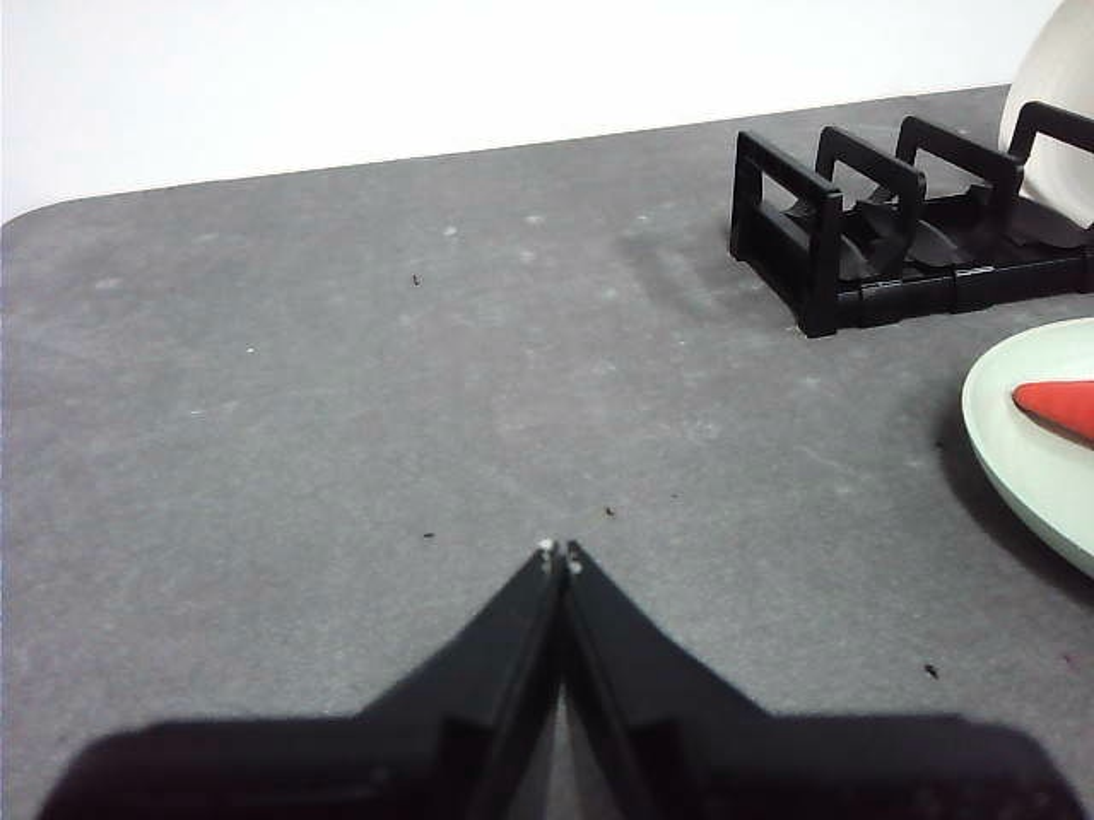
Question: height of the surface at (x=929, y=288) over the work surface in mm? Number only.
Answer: 16

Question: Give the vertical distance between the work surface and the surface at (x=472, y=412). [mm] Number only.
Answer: 0

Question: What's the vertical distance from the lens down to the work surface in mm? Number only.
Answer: 211

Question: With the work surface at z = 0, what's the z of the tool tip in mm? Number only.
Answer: 113

